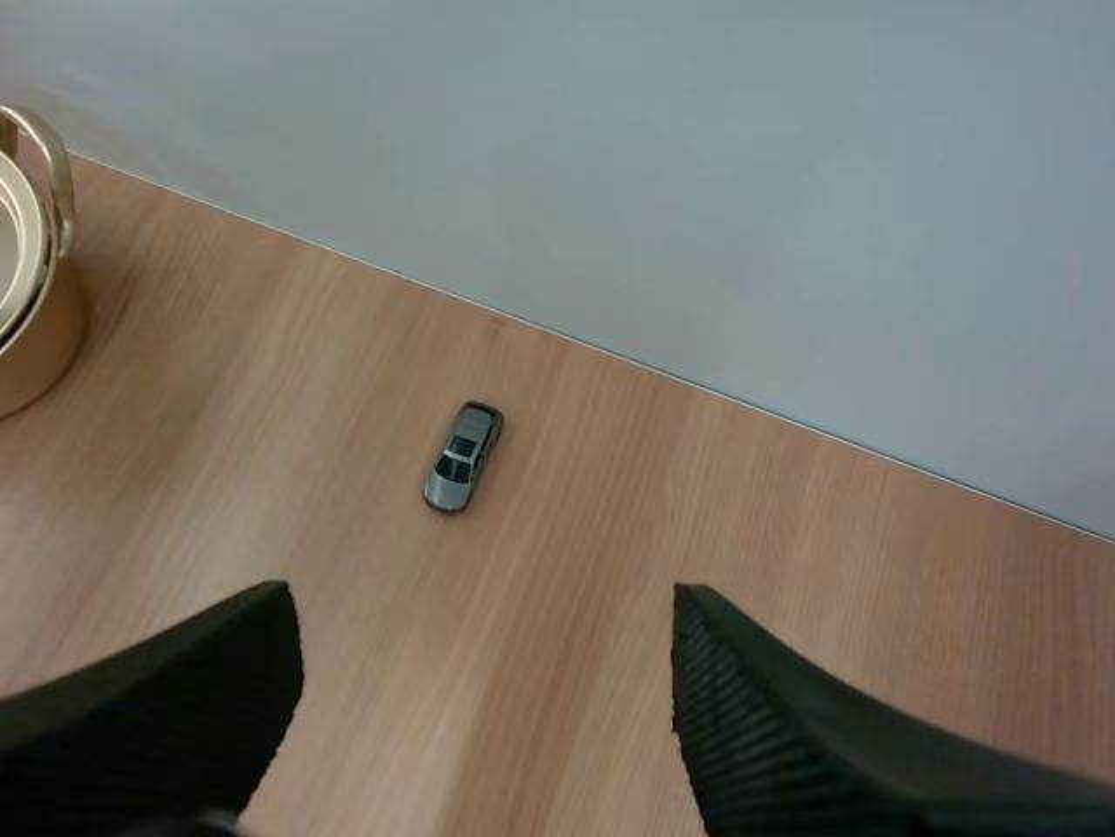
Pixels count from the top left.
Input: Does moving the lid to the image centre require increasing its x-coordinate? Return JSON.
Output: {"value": "yes"}
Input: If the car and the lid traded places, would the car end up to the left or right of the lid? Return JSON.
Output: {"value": "left"}
